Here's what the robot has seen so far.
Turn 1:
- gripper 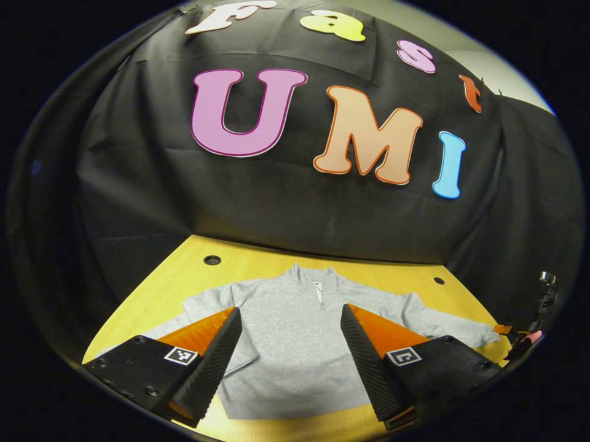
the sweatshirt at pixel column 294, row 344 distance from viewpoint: 292mm
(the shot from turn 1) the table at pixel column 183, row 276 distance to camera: 428mm
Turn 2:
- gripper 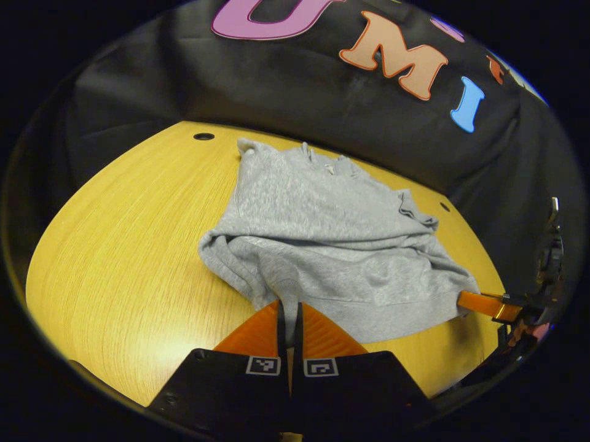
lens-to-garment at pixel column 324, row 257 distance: 204mm
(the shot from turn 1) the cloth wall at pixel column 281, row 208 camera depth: 572mm
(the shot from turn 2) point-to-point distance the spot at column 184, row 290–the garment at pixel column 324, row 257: 148mm
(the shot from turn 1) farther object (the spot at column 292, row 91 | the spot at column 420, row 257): The spot at column 420, row 257
